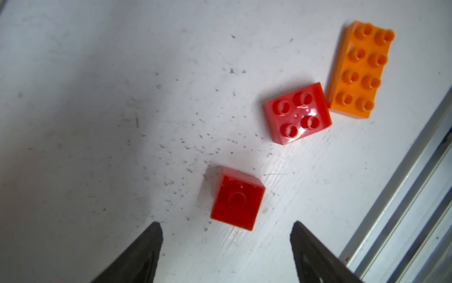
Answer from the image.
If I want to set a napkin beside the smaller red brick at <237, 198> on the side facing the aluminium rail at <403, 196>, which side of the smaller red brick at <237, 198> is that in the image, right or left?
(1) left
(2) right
2
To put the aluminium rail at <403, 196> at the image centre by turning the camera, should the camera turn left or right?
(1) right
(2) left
1
